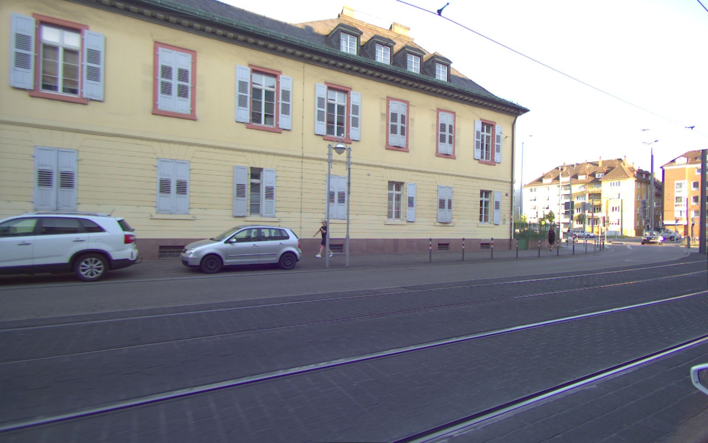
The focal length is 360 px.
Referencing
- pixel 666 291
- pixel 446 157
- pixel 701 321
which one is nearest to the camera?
pixel 701 321

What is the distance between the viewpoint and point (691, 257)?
57.2 feet

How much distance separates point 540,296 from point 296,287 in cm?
528

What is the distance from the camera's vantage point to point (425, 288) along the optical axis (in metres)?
8.03

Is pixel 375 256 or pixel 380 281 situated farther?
pixel 375 256

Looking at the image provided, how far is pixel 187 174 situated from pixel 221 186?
1.35m

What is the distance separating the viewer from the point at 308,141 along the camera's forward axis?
16785 millimetres

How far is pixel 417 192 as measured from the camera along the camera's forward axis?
20078mm

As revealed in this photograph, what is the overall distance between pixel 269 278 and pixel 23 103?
32.9 ft

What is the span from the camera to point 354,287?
8.36m

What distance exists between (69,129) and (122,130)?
1524mm

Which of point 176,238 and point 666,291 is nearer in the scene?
point 666,291

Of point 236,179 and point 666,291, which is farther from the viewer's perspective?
point 236,179

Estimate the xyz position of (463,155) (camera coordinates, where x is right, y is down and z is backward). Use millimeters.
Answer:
(6400, -3938, -21793)

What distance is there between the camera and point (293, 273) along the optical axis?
11.0m

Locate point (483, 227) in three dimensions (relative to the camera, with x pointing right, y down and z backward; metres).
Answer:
(7.98, 0.18, -22.78)

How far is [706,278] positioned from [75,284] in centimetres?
1674

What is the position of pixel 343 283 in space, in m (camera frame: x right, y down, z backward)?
(-0.33, 1.45, -9.22)

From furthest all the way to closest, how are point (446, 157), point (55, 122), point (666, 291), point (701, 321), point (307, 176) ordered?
point (446, 157) > point (307, 176) > point (55, 122) > point (666, 291) > point (701, 321)

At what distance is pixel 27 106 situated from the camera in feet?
38.9

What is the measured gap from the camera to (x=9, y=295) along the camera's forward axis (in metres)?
7.26

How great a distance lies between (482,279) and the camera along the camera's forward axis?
964 centimetres

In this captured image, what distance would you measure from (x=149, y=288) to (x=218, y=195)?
7.04 meters
